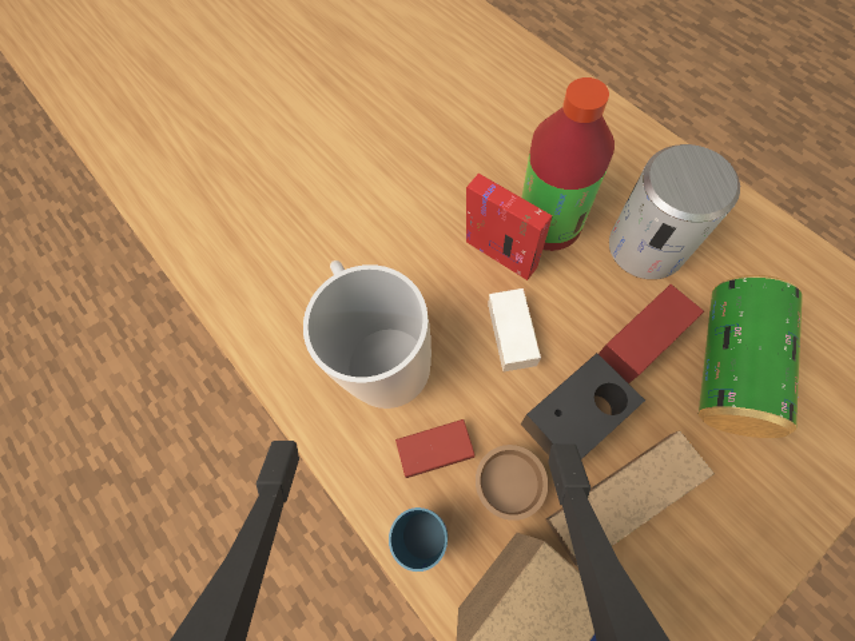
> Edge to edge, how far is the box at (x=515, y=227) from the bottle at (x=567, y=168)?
2 cm
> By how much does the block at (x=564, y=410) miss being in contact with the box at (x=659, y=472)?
2 cm
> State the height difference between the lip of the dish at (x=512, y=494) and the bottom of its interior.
2 cm
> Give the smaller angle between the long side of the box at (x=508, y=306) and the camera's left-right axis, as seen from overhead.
81°
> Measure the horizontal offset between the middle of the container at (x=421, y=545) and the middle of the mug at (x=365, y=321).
15 cm
